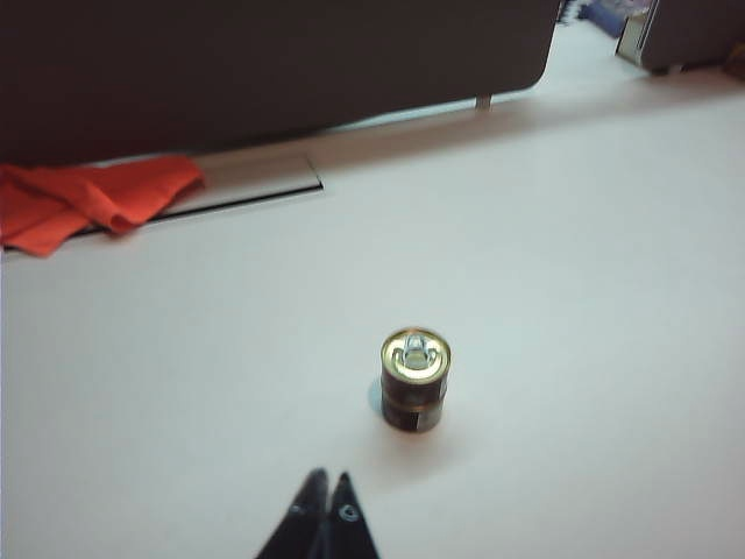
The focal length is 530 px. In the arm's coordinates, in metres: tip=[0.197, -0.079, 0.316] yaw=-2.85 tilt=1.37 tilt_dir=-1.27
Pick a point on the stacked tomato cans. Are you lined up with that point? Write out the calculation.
Stacked tomato cans: pixel (413, 380)
Where the gripper would land if lowered vertically: below the image
Error right in the image: about 0.027 m
Error up in the image: about 0.203 m
Image right, in the arm's axes = (cos(yaw), sin(yaw)) = (cos(-2.85), sin(-2.85)) = (-0.958, -0.287)
Image up, in the arm's axes = (-sin(yaw), cos(yaw)) = (0.287, -0.958)
Move = error right * image right + error up * image up = 0.027 * (-0.958, -0.287) + 0.203 * (0.287, -0.958) = (0.032, -0.202) m
New position = tip + move = (0.197, -0.079) + (0.032, -0.202) = (0.229, -0.281) m
Length of the move = sqrt(0.032^2 + (-0.202)^2) = 0.205 m
Lined up (within 0.02 m)? 0.205 >= 0.02, so no
